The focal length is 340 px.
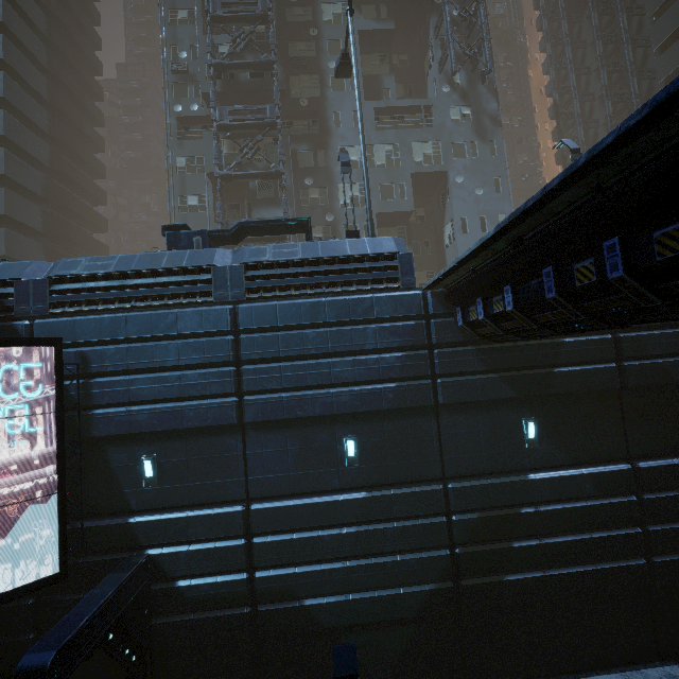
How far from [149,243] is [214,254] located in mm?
51881

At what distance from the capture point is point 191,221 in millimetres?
25000

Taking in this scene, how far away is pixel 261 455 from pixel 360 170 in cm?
2303

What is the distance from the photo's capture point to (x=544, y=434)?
423 inches

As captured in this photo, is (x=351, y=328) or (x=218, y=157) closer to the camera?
(x=351, y=328)

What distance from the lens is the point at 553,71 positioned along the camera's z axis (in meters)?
38.5

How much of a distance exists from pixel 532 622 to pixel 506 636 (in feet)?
2.89

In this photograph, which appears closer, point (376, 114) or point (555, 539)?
point (555, 539)

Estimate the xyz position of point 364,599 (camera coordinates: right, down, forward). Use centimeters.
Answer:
(73, 758, 988)

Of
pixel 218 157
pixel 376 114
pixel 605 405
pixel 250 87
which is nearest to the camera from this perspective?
pixel 605 405

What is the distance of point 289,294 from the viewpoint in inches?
428

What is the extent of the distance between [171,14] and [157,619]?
37988mm

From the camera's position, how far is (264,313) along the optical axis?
10422 mm

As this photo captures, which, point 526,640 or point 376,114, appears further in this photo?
point 376,114

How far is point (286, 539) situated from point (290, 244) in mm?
9231

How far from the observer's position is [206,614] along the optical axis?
31.8ft

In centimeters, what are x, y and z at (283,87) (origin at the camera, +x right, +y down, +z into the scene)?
(-403, -1825, 2459)

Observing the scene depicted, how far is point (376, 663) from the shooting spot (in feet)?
32.7

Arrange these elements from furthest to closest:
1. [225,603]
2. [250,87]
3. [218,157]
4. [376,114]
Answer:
[376,114] > [250,87] > [218,157] > [225,603]

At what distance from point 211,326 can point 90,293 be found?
13.1 ft

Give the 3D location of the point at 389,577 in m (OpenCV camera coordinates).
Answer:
(1.48, 6.99, 9.96)

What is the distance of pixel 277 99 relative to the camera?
75.7 ft

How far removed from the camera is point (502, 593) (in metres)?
10.1
